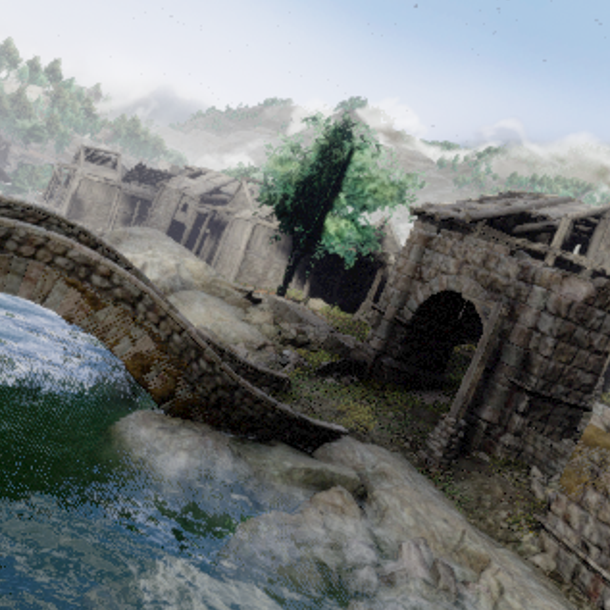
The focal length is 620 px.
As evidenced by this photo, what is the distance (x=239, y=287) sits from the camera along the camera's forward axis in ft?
115

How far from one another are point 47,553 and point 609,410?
40.3ft

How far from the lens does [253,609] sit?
39.0ft

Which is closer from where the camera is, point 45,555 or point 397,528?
point 45,555

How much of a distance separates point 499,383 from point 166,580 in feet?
40.2

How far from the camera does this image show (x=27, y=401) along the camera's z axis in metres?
16.5

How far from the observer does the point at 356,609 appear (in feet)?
40.4

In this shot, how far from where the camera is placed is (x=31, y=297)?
1353 centimetres

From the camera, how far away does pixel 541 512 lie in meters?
17.2

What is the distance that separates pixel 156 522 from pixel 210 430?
10.8 feet

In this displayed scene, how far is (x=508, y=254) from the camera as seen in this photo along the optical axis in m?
21.5

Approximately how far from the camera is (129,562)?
38.9 feet

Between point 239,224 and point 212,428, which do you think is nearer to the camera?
point 212,428

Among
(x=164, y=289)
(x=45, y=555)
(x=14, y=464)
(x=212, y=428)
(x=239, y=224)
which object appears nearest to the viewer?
(x=45, y=555)

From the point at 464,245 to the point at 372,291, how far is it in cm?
1871

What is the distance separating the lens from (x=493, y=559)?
588 inches

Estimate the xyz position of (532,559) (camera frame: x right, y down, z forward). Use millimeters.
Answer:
(4931, 5604, 15713)

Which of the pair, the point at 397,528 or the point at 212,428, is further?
the point at 212,428

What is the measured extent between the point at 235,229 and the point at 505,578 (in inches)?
1540

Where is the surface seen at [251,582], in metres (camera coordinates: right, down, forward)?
(-1.15, 5.27, 12.59)

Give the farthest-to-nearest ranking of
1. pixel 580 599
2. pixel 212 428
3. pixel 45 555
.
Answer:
1. pixel 212 428
2. pixel 580 599
3. pixel 45 555

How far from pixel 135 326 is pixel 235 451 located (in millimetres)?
4023

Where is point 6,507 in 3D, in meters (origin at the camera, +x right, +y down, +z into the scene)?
(-5.93, 3.97, 11.95)
